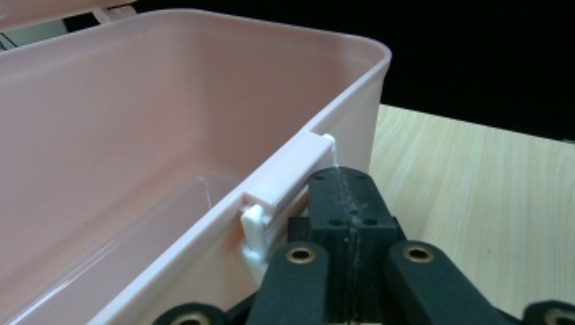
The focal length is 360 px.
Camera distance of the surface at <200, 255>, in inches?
2.9
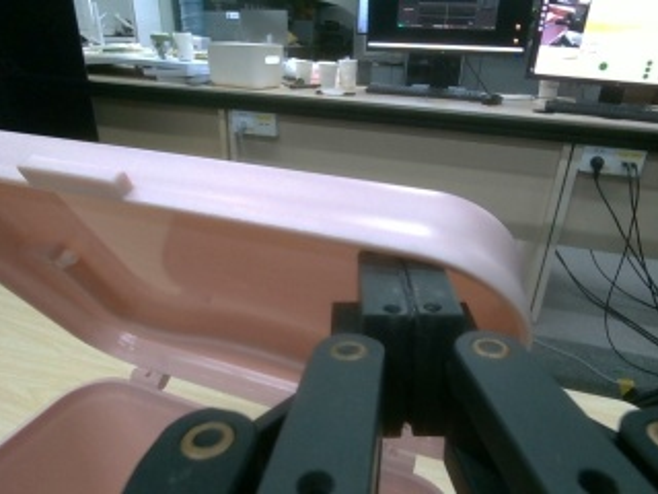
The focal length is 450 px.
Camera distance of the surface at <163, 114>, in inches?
68.2
